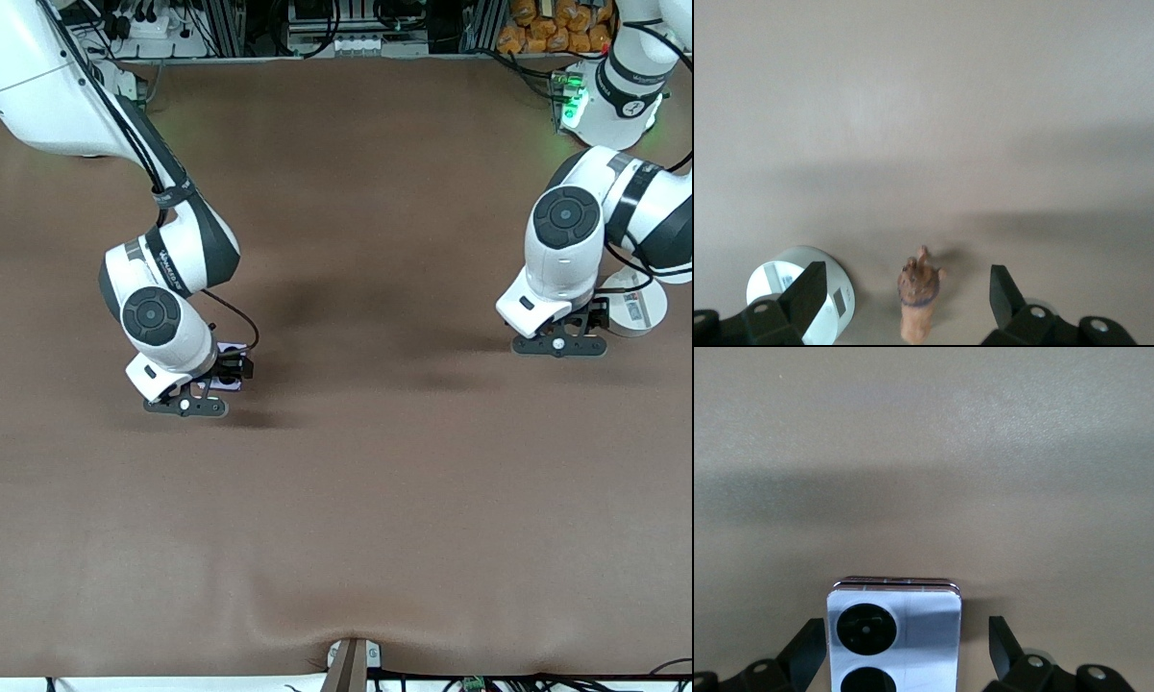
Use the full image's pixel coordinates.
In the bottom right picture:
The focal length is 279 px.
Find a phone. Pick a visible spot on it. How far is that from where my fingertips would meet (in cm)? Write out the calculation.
Where the fingertips would meet: pixel (907, 621), depth ≈ 16.4 cm
Phone: pixel (894, 635), depth ≈ 15.2 cm
Forward = object depth − fingertip depth = 15.2 − 16.4 = -1.2 cm
Right of the fingertips ≈ -0.6 cm
Down from the fingertips ≈ 0.3 cm
Distance = √(forward² + right² + down²) = √((-1.2)² + (-0.6)² + 0.3²) = 1.4 cm
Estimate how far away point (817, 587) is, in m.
0.163
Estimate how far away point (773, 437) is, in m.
0.145
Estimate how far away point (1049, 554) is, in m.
0.161
